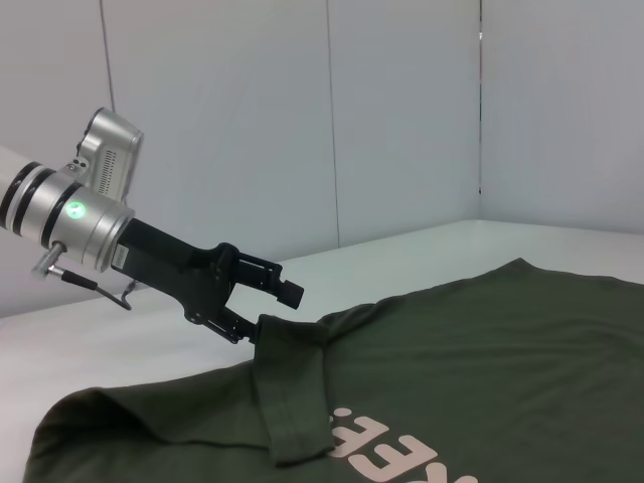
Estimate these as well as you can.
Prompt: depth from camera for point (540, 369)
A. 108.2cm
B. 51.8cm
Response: B.

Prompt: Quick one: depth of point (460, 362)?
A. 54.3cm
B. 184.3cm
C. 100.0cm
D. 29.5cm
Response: A.

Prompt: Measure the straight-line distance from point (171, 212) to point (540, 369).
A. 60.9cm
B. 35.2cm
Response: A.

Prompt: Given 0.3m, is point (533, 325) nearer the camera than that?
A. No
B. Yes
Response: A.

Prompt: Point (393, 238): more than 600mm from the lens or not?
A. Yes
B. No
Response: A.

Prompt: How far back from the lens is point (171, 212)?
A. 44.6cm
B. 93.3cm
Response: B.

